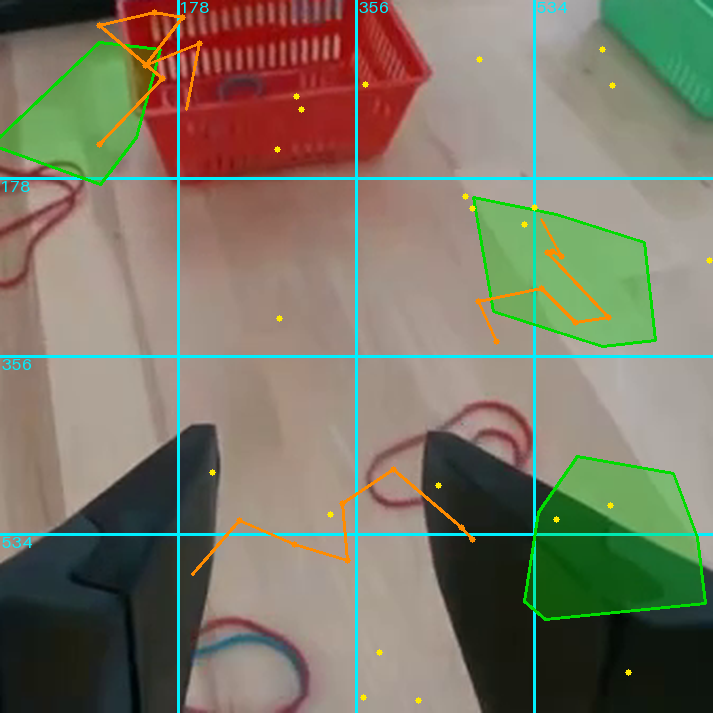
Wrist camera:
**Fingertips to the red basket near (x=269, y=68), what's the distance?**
14.9 in

